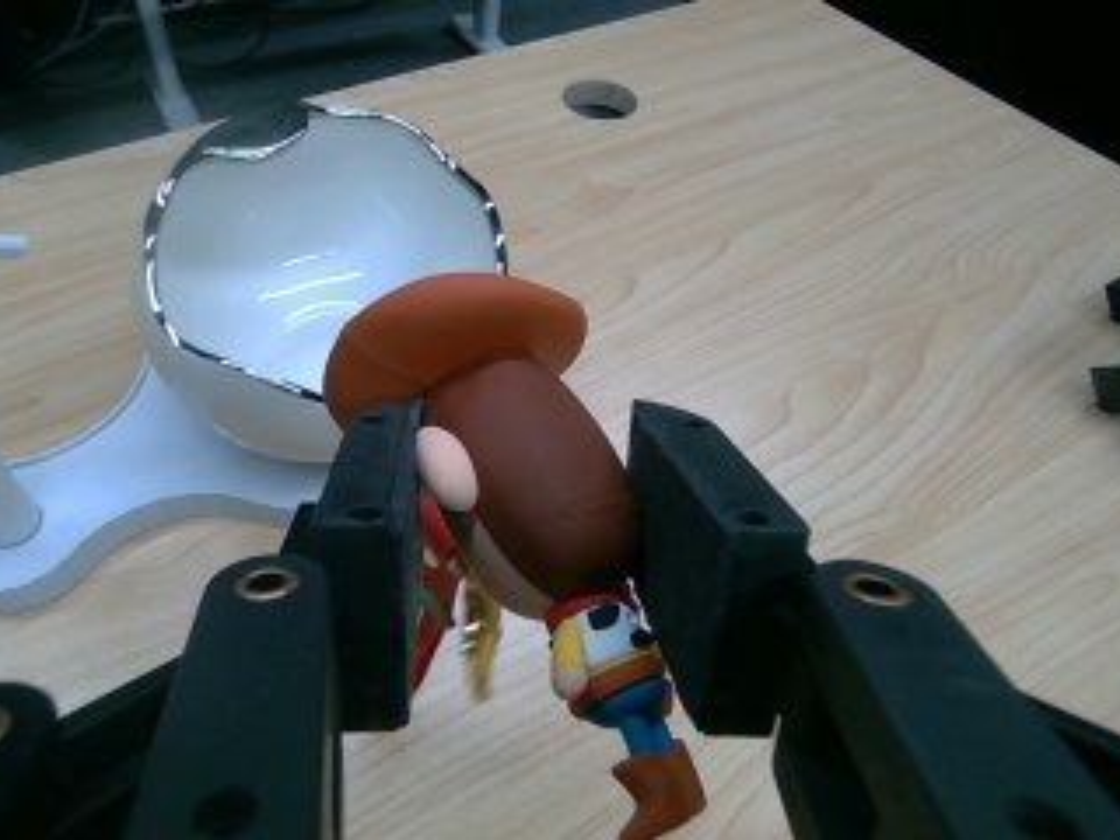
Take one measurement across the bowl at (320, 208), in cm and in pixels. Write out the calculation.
True size ~ 13.5 cm
Edges: (175, 394), (420, 129)
Size in pixels = sqrt((420 - 175)**2 + (394 - 129)**2) = 361 px
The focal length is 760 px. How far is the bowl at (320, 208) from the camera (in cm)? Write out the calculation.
Distance from the camera = focal length * true size / size in pixels = 760 * 13.5 / 361 = 28.4 cm
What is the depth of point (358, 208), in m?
0.317
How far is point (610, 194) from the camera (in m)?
0.438
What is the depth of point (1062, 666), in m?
0.275
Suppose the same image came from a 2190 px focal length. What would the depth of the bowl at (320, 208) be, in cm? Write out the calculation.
Distance from the camera = focal length * true size / size in pixels = 2190 * 13.5 / 361 = 81.9 cm
